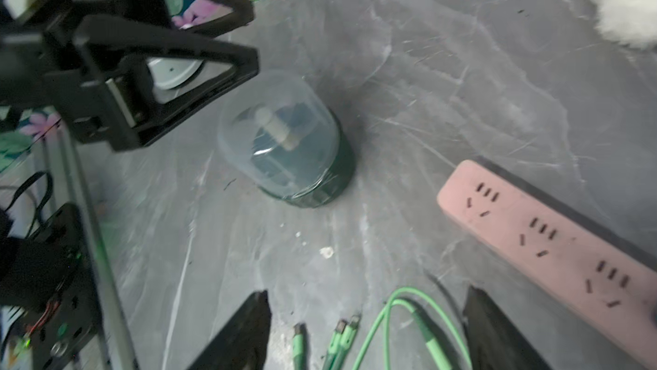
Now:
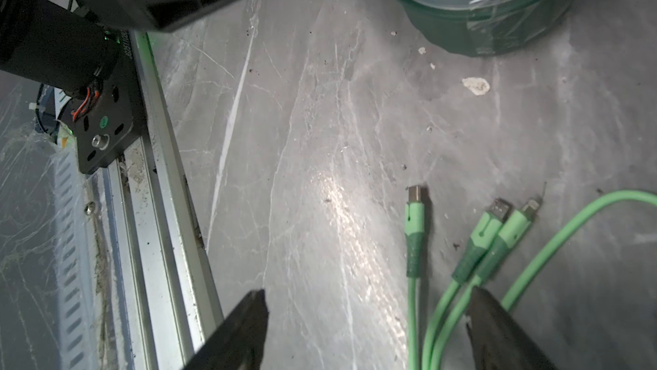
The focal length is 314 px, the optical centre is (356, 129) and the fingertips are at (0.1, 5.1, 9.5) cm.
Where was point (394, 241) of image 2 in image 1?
[287, 366]
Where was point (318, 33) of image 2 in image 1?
[237, 230]
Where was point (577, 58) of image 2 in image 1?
[371, 229]
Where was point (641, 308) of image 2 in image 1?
[407, 365]
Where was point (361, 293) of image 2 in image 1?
out of view
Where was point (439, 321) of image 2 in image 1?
out of view
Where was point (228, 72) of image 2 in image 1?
[172, 267]
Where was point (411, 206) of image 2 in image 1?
[295, 338]
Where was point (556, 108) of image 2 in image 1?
[363, 259]
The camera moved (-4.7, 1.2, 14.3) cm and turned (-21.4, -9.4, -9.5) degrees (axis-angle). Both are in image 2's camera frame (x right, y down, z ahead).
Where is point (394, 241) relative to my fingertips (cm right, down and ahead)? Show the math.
Same point in image 1: (287, 366)
Lens distortion: small
With the camera's turn undone = (287, 366) rotated by (21.4, 9.4, 9.5) degrees = (325, 206)
Parallax in x = 325 - 394 = -69 px
Pixels from centre = 325 - 356 = -31 px
Depth = (focal length * move right - pixels from centre * move ahead) / parallax = (314 * (-4.7) - (-31) * 14.3) / (-69) = (-1475.8 - (-443.3)) / (-69) = -1032.5 / (-69) = 15.0 cm
Right of the camera: about 1.8 cm
Down from the camera: about 5.0 cm
From the fingertips = (right, down, depth) - fingertips = (1.8, 5.0, 15.0) - (0.1, 5.1, 9.5) = (1.7, -0.1, 5.5) cm
Between the fingers? no
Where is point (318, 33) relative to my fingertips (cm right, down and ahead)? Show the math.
Same point in image 1: (237, 230)
Lens distortion: small, but non-square pixels can throw off triangulation
Depth by eye: about 20.9 cm
Right of the camera: about -2.6 cm
Down from the camera: about -6.0 cm
From the fingertips = (right, down, depth) - fingertips = (-2.6, -6.0, 20.9) - (0.1, 5.1, 9.5) = (-2.7, -11.1, 11.4) cm
Between the fingers? no
